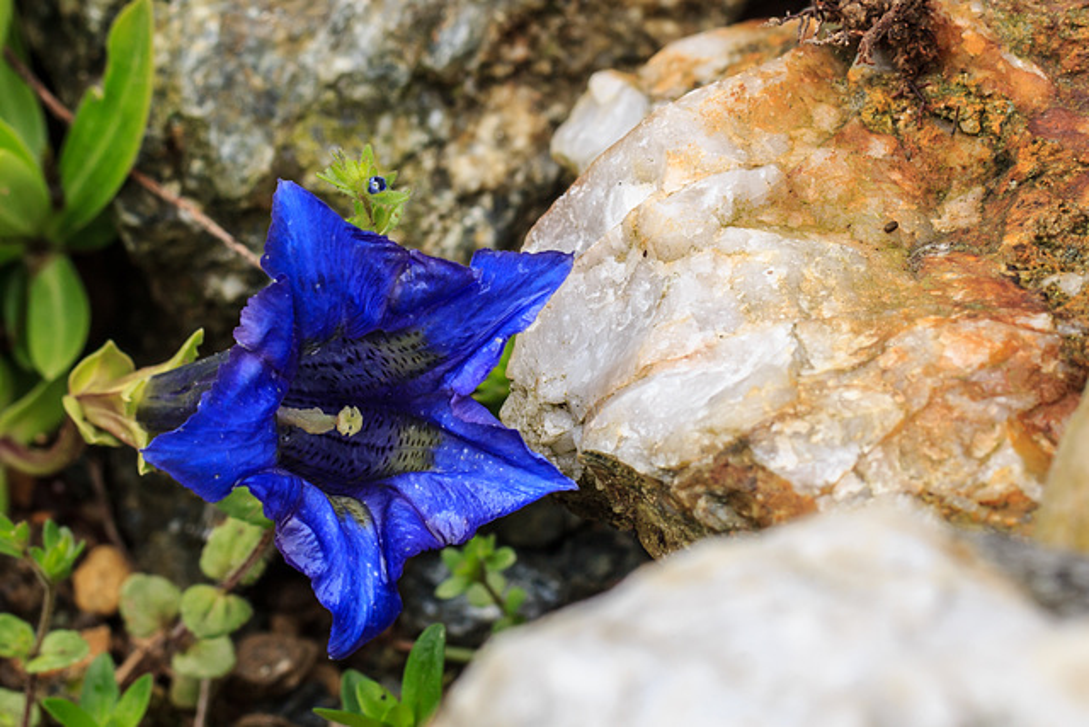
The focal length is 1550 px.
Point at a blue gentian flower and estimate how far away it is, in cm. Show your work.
Location: (364, 407)
Endpoints: (330, 656), (402, 251)
Size in pixels = sqrt((402 - 330)^2 + (656 - 251)^2) = 411 px
Actual size ≈ 4.7 cm
Distance = focal length * actual size / size in pixels = 1550 * 4.7 / 411 = 17.7 cm
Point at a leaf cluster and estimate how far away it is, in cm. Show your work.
Location: (198, 608)
Endpoints: (171, 697), (245, 506)
Size in pixels = sqrt((245 - 171)^2 + (697 - 506)^2) = 205 px
Actual size ≈ 2.9 cm
Distance = focal length * actual size / size in pixels = 1550 * 2.9 / 205 = 21.9 cm
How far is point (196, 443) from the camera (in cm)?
16.4
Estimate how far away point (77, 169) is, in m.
0.238
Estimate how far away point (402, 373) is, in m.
0.187
